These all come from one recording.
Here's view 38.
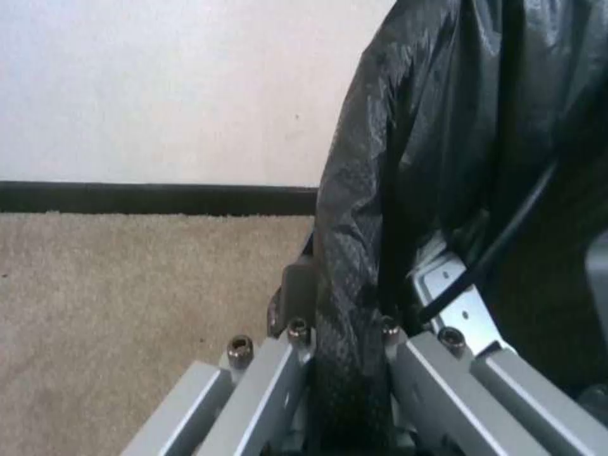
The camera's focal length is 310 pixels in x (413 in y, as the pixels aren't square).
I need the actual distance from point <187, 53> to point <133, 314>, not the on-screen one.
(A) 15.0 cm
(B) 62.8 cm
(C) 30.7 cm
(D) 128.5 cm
C
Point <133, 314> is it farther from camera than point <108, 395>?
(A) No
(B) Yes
B
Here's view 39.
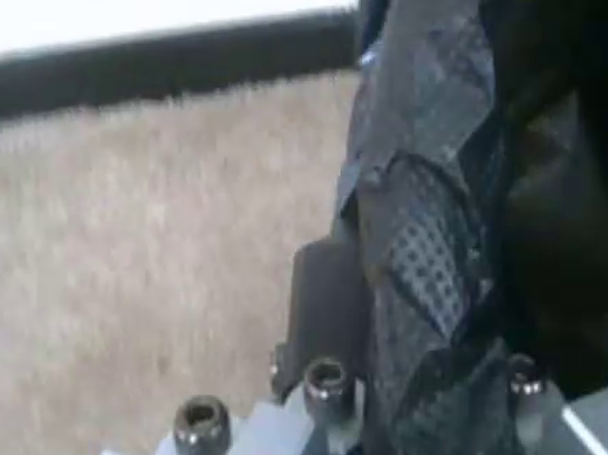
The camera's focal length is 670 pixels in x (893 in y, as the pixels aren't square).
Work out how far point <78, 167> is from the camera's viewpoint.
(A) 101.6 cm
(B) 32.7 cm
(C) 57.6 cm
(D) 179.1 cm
C
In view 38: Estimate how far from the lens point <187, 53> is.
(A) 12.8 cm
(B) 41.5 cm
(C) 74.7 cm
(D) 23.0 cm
B
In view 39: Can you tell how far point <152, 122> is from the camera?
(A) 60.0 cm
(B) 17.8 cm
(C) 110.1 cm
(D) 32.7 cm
A
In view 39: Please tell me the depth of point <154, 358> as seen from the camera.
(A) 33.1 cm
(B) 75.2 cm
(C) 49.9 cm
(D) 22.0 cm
C
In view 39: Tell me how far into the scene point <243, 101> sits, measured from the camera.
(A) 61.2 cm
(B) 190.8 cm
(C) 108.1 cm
A
